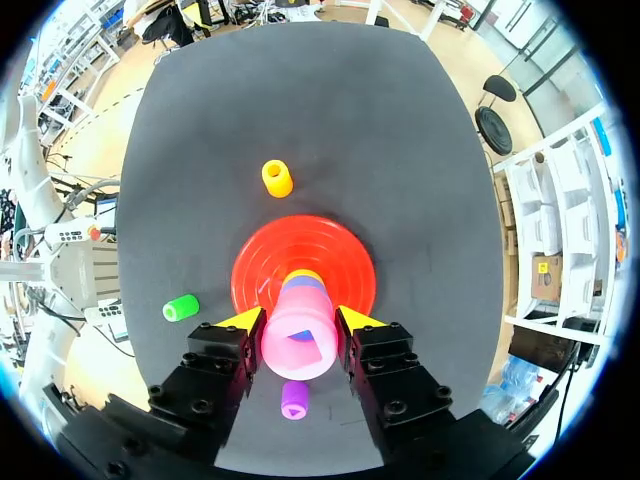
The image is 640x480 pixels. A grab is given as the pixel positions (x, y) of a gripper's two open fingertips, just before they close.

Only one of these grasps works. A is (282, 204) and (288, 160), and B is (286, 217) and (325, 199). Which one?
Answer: A

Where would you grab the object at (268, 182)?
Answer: [[259, 190], [297, 173]]

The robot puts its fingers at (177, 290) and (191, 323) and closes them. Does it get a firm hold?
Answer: Yes

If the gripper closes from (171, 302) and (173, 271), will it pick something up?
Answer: No

